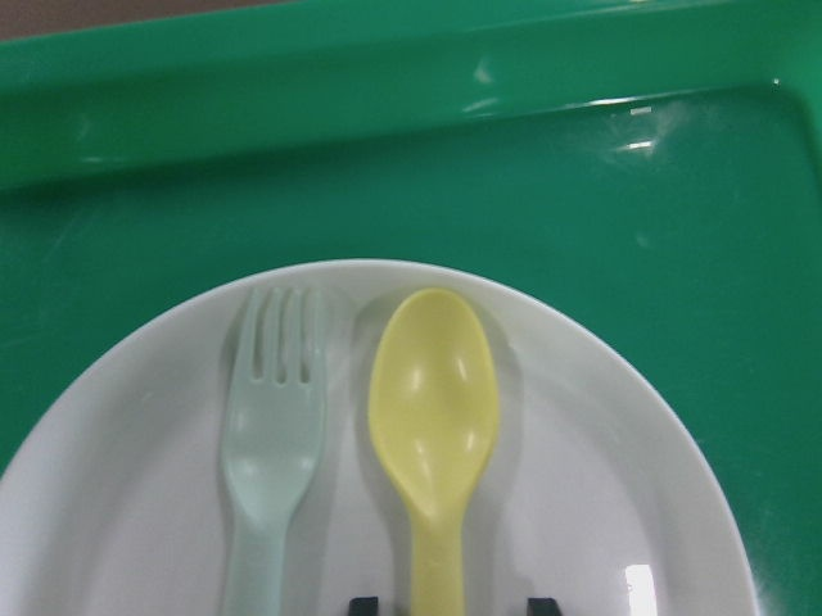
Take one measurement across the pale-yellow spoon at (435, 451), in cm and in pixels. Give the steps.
Real size ≈ 2.9 cm
Edges: (375, 451), (492, 451)
Size in pixels = 492 - 375 = 117 px
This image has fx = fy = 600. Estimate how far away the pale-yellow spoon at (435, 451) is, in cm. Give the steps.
Distance = focal length × real size / size in pixels = 600 × 2.9 / 117 = 14.9 cm
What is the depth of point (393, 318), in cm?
15.0
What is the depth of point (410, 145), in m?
0.171
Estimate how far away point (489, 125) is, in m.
0.171
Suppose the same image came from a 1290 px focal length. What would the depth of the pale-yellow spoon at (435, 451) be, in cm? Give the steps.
Distance = focal length × real size / size in pixels = 1290 × 2.9 / 117 = 32.0 cm
